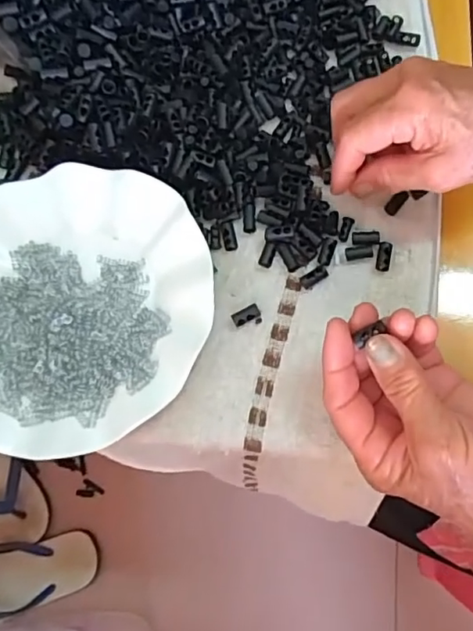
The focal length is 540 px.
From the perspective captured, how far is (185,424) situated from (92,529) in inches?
21.75

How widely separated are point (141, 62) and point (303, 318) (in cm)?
22.1

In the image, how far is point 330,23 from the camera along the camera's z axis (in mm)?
388

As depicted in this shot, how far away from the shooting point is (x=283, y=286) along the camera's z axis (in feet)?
1.15

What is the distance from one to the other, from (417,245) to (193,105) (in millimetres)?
182

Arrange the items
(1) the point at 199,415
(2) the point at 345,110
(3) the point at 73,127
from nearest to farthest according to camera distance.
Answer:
(2) the point at 345,110, (1) the point at 199,415, (3) the point at 73,127

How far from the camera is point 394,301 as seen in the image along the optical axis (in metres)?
0.34

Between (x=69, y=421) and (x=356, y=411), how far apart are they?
0.559 feet

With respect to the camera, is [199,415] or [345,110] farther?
[199,415]

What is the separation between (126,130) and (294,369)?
19.8 cm

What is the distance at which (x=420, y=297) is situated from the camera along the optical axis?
0.34 metres

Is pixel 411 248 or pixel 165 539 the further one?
pixel 165 539

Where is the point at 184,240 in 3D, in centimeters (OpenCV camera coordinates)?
(-3.3, -5.0, 35.2)

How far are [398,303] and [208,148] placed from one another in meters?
0.17

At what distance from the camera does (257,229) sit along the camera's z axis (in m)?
0.36

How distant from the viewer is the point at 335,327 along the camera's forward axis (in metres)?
0.28

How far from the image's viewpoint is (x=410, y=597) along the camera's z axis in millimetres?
762

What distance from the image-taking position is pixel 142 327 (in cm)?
35.3

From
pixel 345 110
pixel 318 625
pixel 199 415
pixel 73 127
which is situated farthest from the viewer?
pixel 318 625

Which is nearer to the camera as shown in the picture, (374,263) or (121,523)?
(374,263)

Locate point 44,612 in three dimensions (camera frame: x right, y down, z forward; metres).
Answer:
(-0.246, 0.386, 0.770)

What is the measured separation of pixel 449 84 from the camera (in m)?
0.27

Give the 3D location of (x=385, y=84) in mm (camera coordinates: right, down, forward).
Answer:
(86, -132, 290)
